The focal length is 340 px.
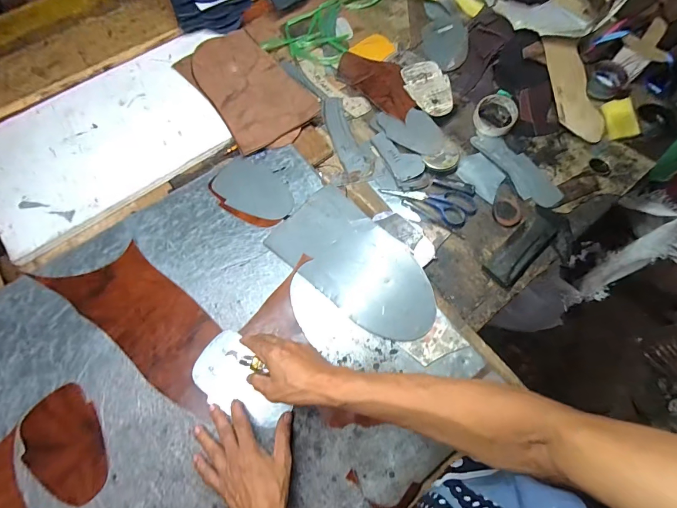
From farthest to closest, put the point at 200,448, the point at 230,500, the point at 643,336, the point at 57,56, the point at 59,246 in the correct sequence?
the point at 643,336
the point at 57,56
the point at 59,246
the point at 200,448
the point at 230,500

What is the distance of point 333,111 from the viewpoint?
2.447 ft

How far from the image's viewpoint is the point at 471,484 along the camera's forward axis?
1.194 ft

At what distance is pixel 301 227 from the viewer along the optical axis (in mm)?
612

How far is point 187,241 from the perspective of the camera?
2.001ft

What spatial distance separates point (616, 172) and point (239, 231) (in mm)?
761

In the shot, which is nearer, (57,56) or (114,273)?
(114,273)

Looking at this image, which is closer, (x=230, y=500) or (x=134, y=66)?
(x=230, y=500)

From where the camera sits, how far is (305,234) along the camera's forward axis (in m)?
0.606

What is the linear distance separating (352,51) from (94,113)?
57.7cm

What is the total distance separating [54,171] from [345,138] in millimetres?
574

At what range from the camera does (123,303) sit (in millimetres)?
556

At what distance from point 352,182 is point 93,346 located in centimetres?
52.5

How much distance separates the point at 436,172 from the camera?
0.667 meters

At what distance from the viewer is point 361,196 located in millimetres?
667

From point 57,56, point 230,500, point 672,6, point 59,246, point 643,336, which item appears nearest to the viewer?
point 230,500

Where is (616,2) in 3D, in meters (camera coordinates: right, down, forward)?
(0.579, -0.524, 0.707)

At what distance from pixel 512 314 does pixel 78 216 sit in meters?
1.327

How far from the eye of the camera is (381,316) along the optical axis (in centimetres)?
54.2

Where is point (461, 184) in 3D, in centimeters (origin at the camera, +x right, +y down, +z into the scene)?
(23.7, -13.4, 65.7)

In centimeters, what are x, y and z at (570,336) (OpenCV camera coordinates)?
(99.2, 35.1, 145.3)

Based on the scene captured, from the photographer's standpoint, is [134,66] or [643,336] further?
[643,336]

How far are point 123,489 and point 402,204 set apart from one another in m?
0.616
